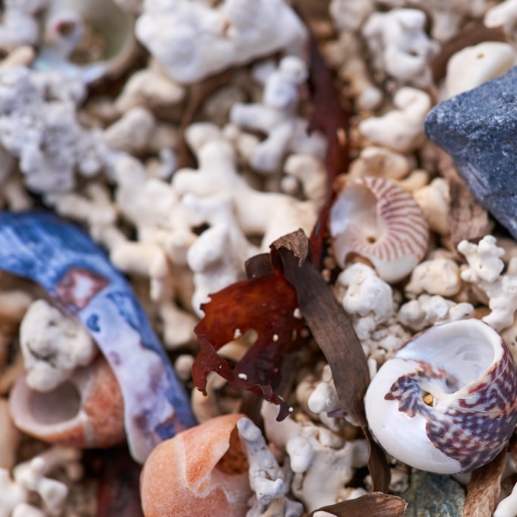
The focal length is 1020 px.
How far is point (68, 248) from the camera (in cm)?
10.9
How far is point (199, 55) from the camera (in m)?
0.109
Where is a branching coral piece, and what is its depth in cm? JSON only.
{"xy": [264, 481], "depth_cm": 9.3}
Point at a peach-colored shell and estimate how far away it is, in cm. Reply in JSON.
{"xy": [73, 409], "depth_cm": 10.9}
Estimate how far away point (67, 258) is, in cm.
10.8
